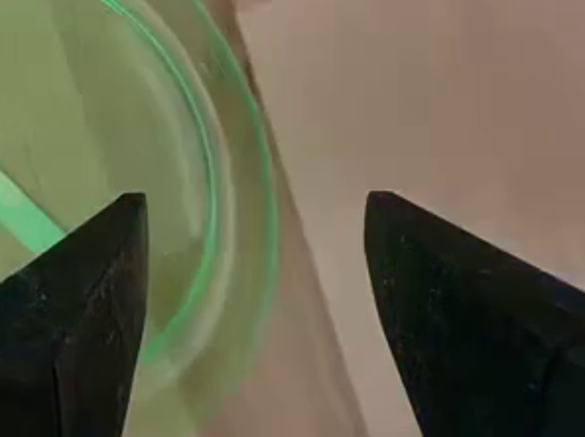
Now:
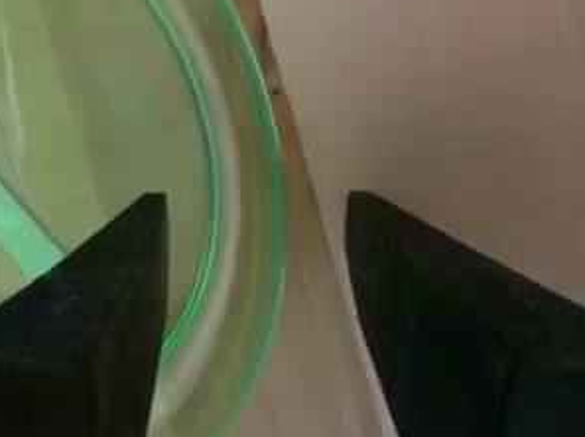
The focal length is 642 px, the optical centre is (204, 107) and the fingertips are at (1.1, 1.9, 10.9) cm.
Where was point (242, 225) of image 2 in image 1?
[238, 221]
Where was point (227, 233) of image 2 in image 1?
[226, 228]
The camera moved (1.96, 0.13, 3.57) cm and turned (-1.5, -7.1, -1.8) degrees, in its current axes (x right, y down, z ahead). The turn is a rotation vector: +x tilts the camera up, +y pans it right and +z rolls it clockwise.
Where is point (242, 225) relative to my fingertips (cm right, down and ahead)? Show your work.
Match in image 1: (238, 221)
Lens distortion: small
Corrected for the turn = (238, 221) rotated by (1.5, 7.1, 1.8) degrees = (315, 207)
Disparity in x = 315 - 242 = 73 px
Pixels from centre = 315 - 204 = 111 px
Depth = (focal length * move right - pixels from centre * move ahead) / disparity = (642 * 1.96 - 111 * 3.57) / 73 = (1258.32 - 396.27) / 73 = 862.05 / 73 = 11.8 cm
Right of the camera = (x - centre x) * depth / focal length = (242 - 204) * 11.8 / 642 = 0.7 cm
Down from the camera = (y - centre y) * depth / focal length = (225 - 107) * 11.8 / 642 = 2.2 cm
Offset = (right, down, depth) - fingertips = (0.7, 2.2, 11.8) - (1.1, 1.9, 10.9) = (-0.4, 0.3, 0.9) cm
Between the fingers? maybe
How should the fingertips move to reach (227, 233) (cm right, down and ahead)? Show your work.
Match in image 1: (226, 228)
Lens distortion: small
Corrected for the turn = (226, 228) rotated by (1.5, 7.1, 1.8) degrees = (303, 214)
Disparity in x = 303 - 227 = 76 px
Pixels from centre = 303 - 204 = 99 px
Depth = (focal length * move right - pixels from centre * move ahead) / disparity = (642 * 1.96 - 99 * 3.57) / 76 = (1258.32 - 353.43) / 76 = 904.89 / 76 = 11.9 cm
Right of the camera = (x - centre x) * depth / focal length = (227 - 204) * 11.9 / 642 = 0.4 cm
Down from the camera = (y - centre y) * depth / focal length = (233 - 107) * 11.9 / 642 = 2.3 cm
Offset = (right, down, depth) - fingertips = (0.4, 2.3, 11.9) - (1.1, 1.9, 10.9) = (-0.7, 0.4, 1.0) cm
Between the fingers? maybe
